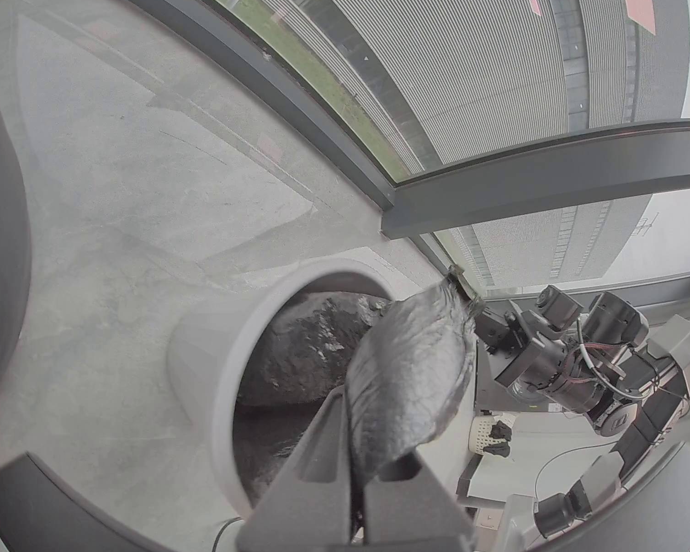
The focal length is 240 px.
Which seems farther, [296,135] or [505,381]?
[296,135]

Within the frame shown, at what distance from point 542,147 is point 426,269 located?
0.637 m

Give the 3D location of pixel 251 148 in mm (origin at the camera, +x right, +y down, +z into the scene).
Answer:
(-172, -230, 379)

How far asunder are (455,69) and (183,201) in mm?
545

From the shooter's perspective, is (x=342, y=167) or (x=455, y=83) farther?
(x=342, y=167)

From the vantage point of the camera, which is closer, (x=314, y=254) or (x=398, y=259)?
(x=314, y=254)

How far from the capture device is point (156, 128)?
9.79 inches

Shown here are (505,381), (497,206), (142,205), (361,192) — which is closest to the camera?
(505,381)

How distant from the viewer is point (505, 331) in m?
0.200

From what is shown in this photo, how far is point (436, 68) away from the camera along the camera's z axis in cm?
34.9

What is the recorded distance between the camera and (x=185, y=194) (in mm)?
291

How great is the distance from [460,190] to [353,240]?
1.031 ft

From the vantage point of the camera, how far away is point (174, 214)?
278 millimetres

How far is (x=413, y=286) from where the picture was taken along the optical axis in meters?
0.854

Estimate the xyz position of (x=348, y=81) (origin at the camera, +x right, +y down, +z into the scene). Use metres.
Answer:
(0.006, -0.418, 0.413)

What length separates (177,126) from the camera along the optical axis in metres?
0.273

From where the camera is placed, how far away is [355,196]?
620 mm

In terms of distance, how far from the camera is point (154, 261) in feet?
0.845

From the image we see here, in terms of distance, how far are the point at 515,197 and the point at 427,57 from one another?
36.3 centimetres

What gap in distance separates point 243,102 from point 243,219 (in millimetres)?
236

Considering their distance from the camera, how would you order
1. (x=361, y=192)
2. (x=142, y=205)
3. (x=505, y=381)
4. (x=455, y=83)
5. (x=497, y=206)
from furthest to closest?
(x=361, y=192)
(x=497, y=206)
(x=455, y=83)
(x=142, y=205)
(x=505, y=381)

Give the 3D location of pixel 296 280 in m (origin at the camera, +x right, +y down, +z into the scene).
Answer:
(-0.030, 0.003, 0.142)

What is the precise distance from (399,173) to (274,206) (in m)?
0.425
